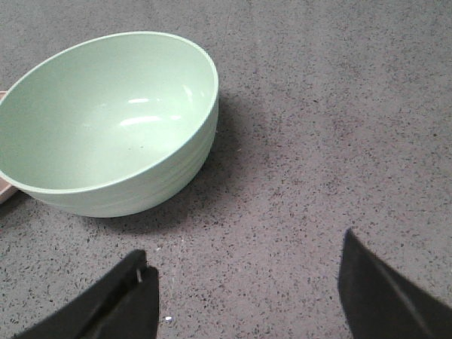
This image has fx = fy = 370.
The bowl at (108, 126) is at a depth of 15.8 inches.
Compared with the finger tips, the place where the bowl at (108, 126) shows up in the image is higher.
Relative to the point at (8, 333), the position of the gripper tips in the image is higher.
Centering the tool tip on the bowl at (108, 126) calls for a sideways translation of 5.7 inches left.
